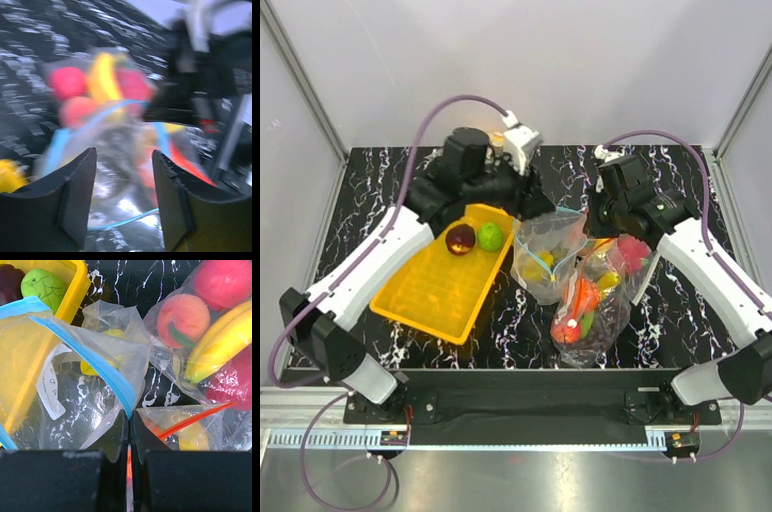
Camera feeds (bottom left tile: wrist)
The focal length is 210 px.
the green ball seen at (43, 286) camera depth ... 32.3 cm
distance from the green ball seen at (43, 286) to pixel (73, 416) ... 23.5 cm
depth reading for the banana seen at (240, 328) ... 23.0 cm
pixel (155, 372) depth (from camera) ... 36.3 cm
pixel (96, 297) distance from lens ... 37.0 cm
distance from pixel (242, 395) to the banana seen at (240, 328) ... 8.1 cm
